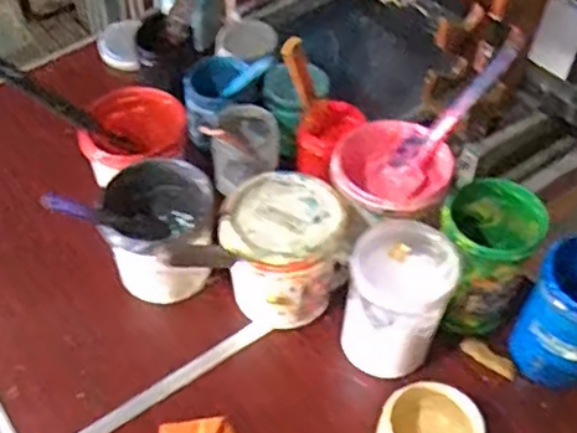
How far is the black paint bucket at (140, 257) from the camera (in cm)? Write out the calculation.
Opposite edges: (155, 158), (155, 304)
Actual size: about 17.1 cm
Apparent size = 304 - 158 = 146 px
Focal length: about 720 px
Distance from the camera = focal length * actual size / apparent size = 720 * 17.1 / 146 = 84.3 cm
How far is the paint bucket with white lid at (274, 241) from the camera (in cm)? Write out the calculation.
Opposite edges: (281, 171), (281, 329)
Actual size: about 17.8 cm
Apparent size = 329 - 171 = 158 px
Distance from the camera = focal length * actual size / apparent size = 720 * 17.8 / 158 = 81.1 cm
